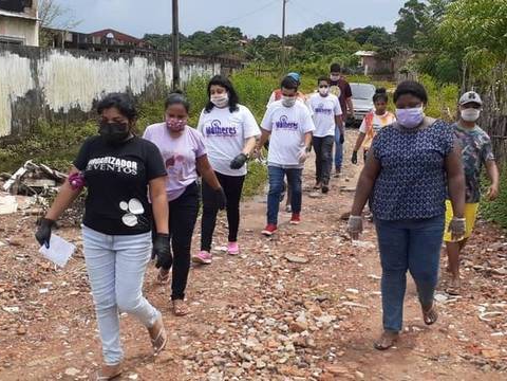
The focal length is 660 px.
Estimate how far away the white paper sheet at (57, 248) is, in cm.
395.3
